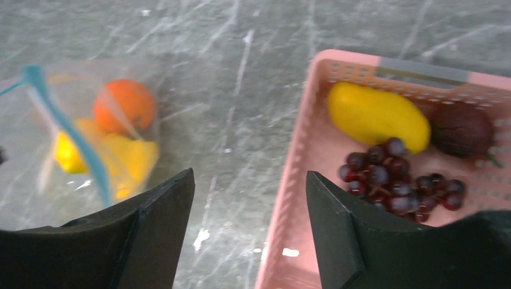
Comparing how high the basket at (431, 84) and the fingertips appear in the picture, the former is higher.
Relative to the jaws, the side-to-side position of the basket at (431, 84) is 185 millimeters right.
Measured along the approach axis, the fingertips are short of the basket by 141 millimeters.
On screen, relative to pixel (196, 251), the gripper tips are higher.
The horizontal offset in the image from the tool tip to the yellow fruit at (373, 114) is 129 millimeters right.
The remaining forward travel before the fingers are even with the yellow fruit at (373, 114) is 128 millimeters.
